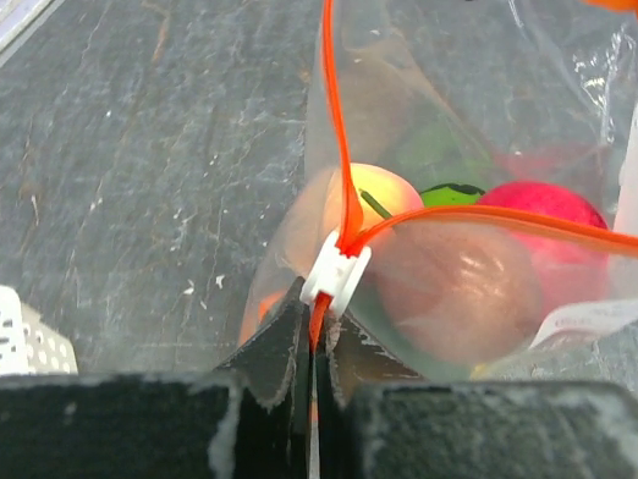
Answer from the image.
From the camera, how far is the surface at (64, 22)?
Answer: 547 millimetres.
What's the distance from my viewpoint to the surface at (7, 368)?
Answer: 349 millimetres.
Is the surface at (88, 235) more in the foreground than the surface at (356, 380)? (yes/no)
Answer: No.
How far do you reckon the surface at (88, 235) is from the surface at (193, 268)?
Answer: 102 millimetres.
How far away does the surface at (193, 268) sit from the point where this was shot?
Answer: 384 millimetres.
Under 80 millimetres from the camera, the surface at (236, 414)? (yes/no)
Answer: Yes.
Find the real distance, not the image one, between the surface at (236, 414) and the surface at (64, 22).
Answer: 648 millimetres.
